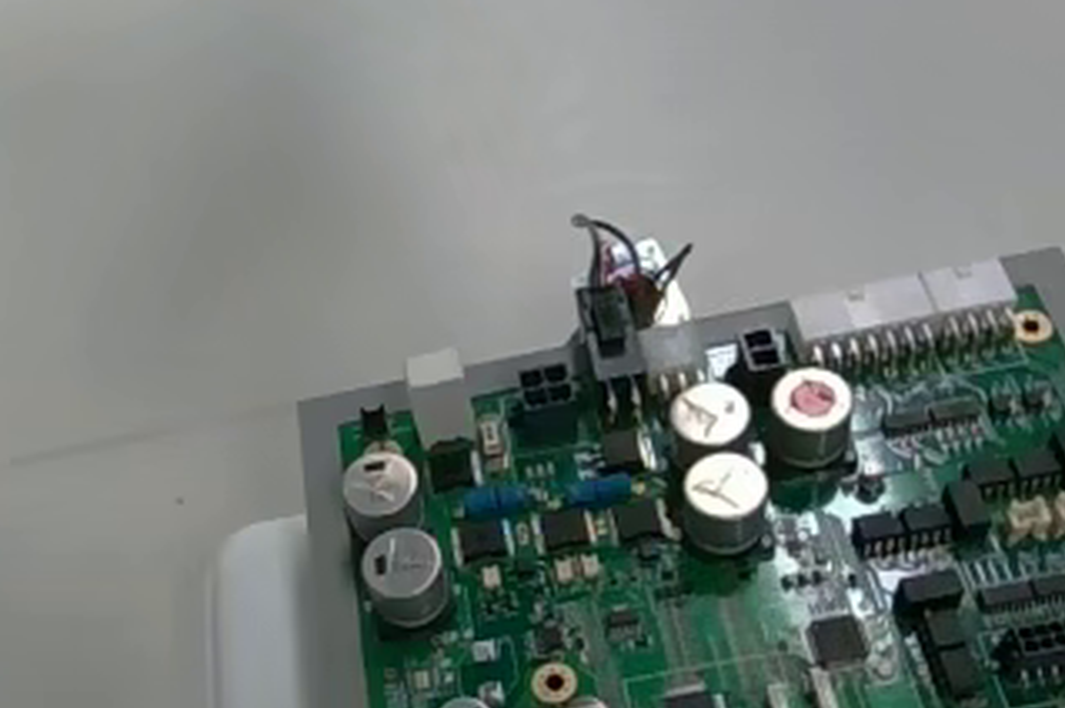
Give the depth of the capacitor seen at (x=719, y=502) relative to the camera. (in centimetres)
28.1 cm
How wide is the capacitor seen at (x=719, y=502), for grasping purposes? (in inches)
0.7 in
